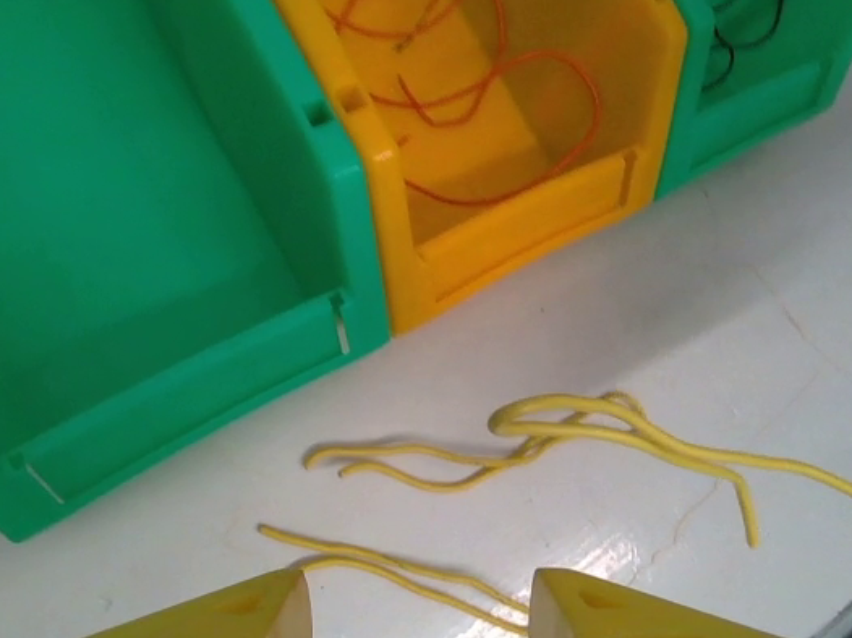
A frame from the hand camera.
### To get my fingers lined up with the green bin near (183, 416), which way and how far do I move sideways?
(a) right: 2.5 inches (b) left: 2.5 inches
b

